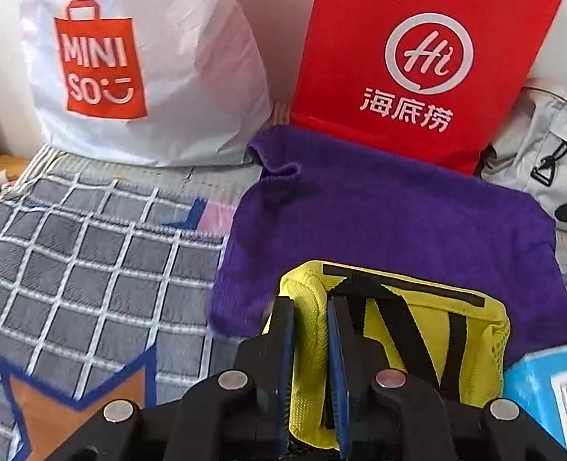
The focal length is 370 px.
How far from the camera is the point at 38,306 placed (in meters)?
0.245

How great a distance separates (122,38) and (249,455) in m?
0.259

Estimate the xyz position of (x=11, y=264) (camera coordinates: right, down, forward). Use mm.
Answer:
(-235, 32, 255)

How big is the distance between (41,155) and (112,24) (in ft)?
0.680

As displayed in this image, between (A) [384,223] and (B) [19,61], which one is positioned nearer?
(A) [384,223]

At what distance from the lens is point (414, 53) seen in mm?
297

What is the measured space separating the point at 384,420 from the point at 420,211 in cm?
33.8

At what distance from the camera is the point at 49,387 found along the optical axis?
0.682 feet

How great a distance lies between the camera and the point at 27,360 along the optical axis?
0.214 metres

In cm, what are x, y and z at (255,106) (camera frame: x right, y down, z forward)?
(-2.8, -12.1, 35.0)

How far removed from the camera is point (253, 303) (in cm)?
24.0

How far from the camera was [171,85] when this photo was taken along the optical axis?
255 mm

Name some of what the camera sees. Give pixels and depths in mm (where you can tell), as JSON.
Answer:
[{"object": "yellow mesh pouch", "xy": [411, 338]}, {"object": "bed", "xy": [73, 254], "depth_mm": 280}]

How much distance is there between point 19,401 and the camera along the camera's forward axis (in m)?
0.194

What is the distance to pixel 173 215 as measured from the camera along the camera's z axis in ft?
1.064

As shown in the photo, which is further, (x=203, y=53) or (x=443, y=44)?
(x=443, y=44)

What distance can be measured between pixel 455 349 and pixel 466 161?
1.038 ft

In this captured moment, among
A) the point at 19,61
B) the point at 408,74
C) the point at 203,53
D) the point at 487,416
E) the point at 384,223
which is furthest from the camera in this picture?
the point at 19,61
